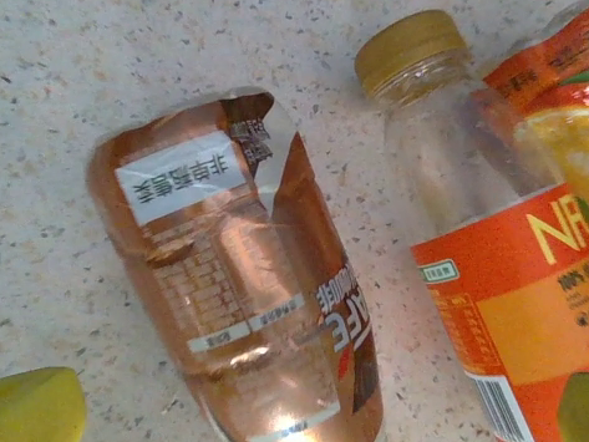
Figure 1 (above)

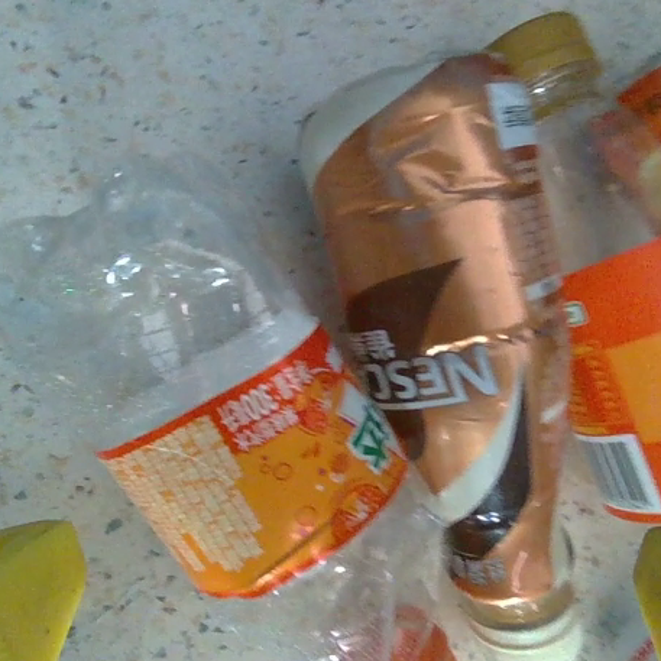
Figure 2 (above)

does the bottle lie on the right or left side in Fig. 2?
left
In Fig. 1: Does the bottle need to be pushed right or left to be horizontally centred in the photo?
left
